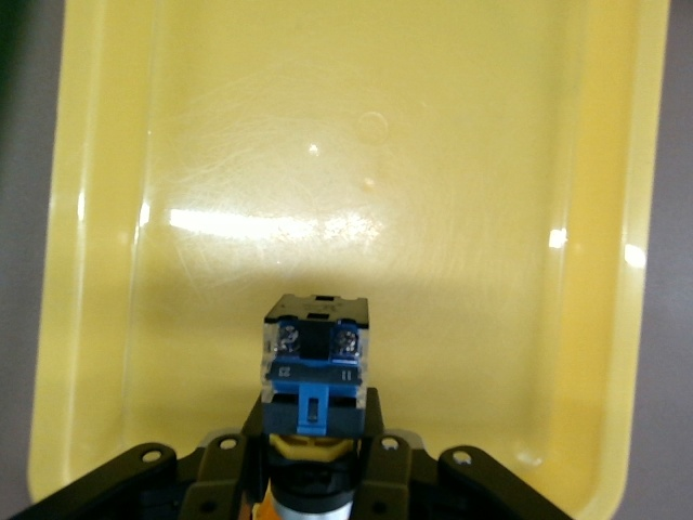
1. i need the depth for the yellow-orange button at pixel <316, 369>
Reply in plain English.
Relative to the camera, the yellow-orange button at pixel <316, 369> sits at a depth of 0.120 m.
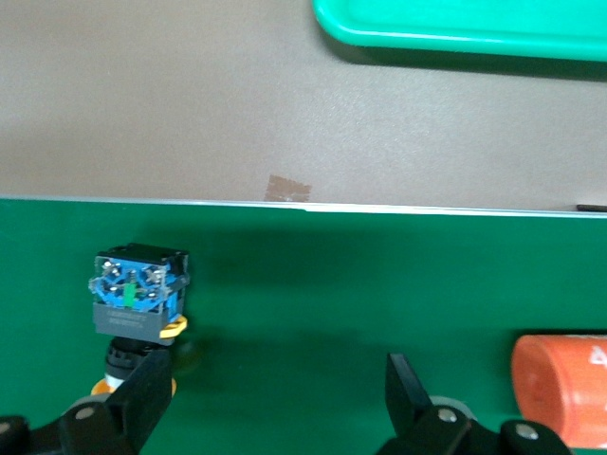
2. i need the depth for the spot at <556, 173>
Reply in plain English.
Relative to the camera, the spot at <556, 173> sits at a depth of 0.235 m.
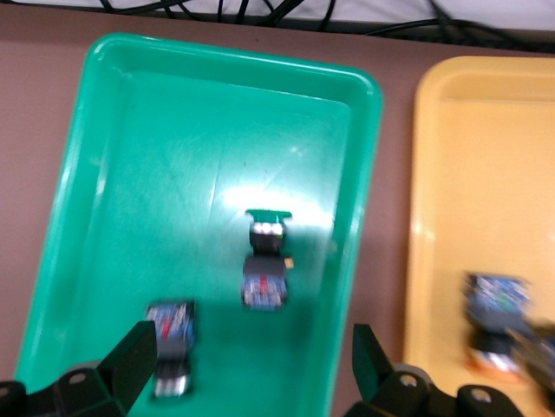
3. i need the depth for the button at pixel <496, 326>
Reply in plain English.
Relative to the camera, the button at pixel <496, 326> sits at a depth of 0.252 m.
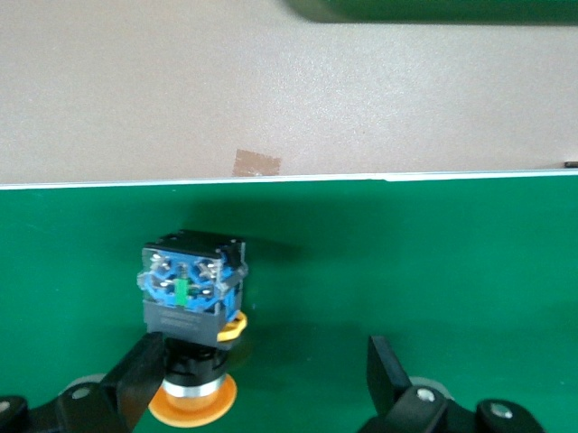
4. i need the depth for the yellow-capped button at pixel <191, 307>
Reply in plain English.
Relative to the camera, the yellow-capped button at pixel <191, 307> sits at a depth of 0.142 m.
